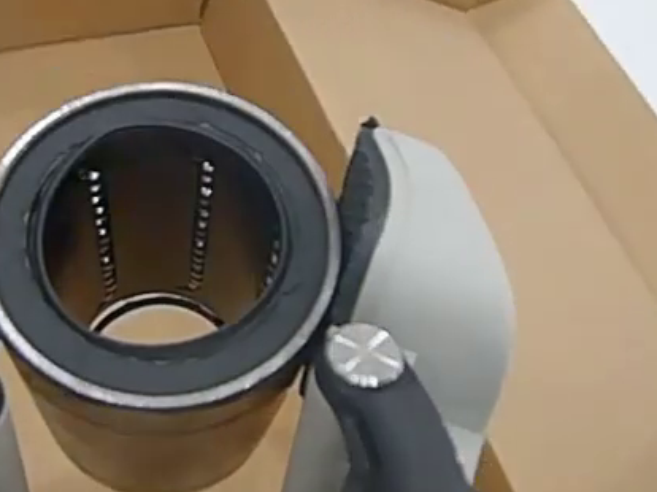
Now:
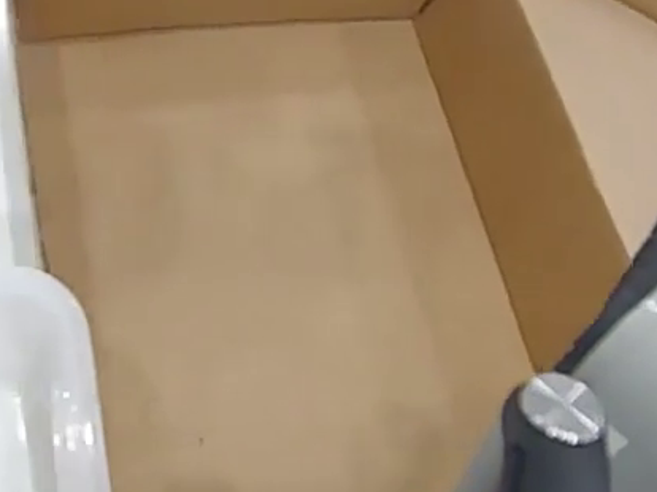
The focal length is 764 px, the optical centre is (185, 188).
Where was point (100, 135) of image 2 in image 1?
out of view
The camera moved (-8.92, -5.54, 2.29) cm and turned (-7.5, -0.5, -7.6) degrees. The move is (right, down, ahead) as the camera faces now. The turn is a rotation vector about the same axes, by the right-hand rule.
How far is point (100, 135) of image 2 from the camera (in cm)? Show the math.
Same point in image 1: out of view, so can't triangulate
Depth by eye ≈ 32.7 cm
